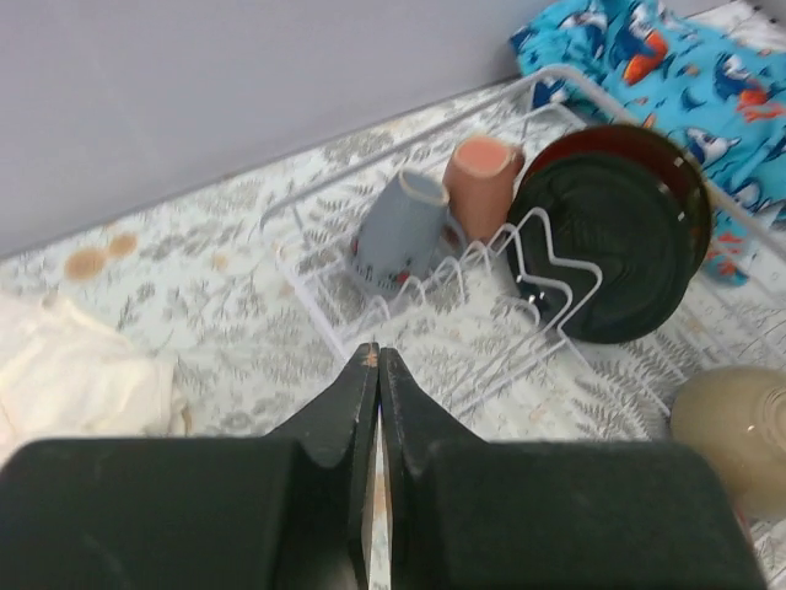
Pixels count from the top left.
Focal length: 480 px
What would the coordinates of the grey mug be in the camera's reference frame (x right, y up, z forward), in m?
(0.013, 0.044, 0.377)
